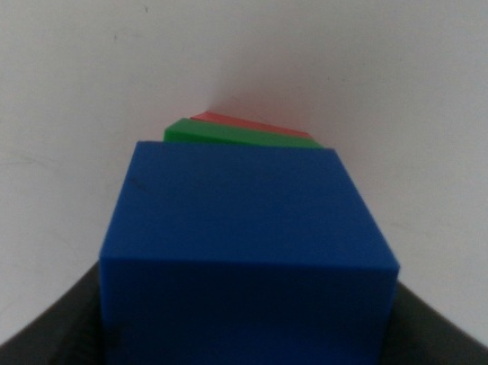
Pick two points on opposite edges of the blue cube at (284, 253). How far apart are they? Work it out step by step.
Real size ~ 5.0 cm
Opposite edges: (100, 253), (391, 253)
Size in pixels = 391 - 100 = 291 px
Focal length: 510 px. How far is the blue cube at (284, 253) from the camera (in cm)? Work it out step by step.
Distance = focal length * real size / size in pixels = 510 * 5.0 / 291 = 8.8 cm
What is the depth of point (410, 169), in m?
0.236
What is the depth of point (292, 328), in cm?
8.9
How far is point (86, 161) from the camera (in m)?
0.249
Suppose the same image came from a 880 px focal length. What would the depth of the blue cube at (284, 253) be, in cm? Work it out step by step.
Distance = focal length * real size / size in pixels = 880 * 5.0 / 291 = 15.1 cm
